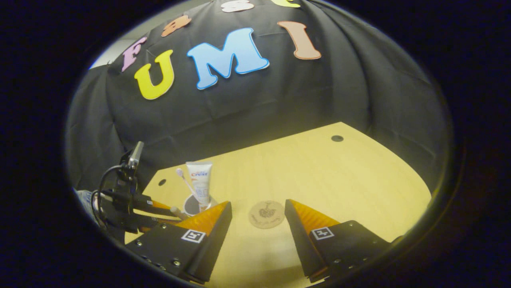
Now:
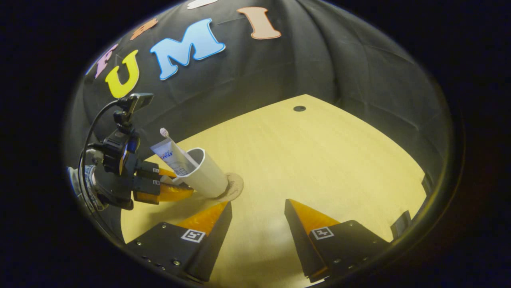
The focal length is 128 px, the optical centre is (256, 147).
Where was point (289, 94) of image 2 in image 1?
[325, 120]
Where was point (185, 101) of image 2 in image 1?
[221, 116]
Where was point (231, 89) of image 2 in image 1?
[272, 111]
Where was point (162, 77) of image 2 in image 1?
[199, 86]
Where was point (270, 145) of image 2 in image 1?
[311, 175]
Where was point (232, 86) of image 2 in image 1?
[272, 107]
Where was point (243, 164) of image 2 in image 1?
[285, 193]
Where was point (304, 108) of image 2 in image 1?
[341, 138]
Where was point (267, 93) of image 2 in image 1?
[305, 118]
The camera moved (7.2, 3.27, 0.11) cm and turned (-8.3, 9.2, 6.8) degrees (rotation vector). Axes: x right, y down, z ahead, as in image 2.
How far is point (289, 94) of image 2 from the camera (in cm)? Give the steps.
In image 1: (325, 120)
Lens distortion: too large to triangulate
Estimated depth ~ 61.8 cm
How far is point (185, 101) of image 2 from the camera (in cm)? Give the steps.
In image 1: (221, 116)
Lens distortion: too large to triangulate
Estimated depth ~ 52.7 cm
